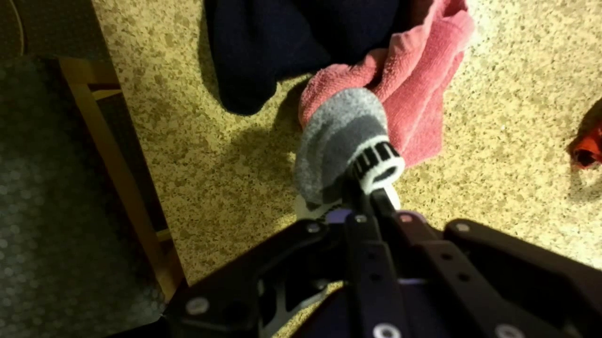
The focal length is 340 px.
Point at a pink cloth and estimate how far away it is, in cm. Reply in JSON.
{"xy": [406, 72], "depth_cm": 23.4}
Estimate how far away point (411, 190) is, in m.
0.342
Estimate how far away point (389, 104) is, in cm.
27.7
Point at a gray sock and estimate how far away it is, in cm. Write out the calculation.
Pixel: (345, 143)
Edge pixels: (294, 165), (386, 129)
Size in pixels = √((386 - 294)² + (165 - 129)²) = 99 px
Physical size ≈ 4.7 cm
Depth = focal length · physical size / size in pixels = 340 · 4.7 / 99 = 16.1 cm
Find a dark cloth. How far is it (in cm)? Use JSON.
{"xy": [276, 38], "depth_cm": 24.3}
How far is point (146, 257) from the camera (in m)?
0.597
